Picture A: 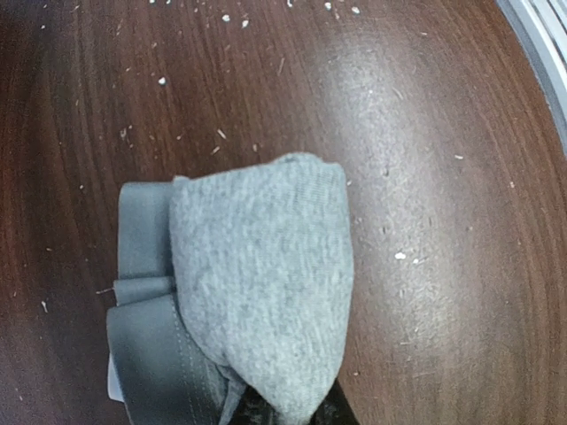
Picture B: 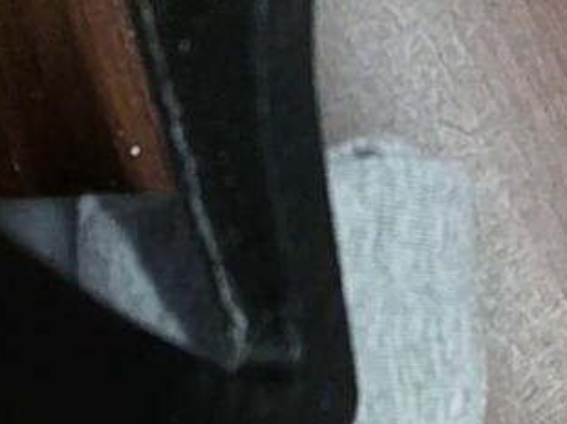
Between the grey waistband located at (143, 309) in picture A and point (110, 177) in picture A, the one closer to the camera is the grey waistband located at (143, 309) in picture A.
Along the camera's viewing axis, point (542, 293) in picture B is 10.5 centimeters out.
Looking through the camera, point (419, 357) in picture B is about 6.8 centimeters away.
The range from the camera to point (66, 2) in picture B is 10.4 centimeters.
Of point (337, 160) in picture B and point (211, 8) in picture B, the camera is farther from point (337, 160) in picture B.
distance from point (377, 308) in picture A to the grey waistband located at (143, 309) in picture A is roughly 8.5 centimeters
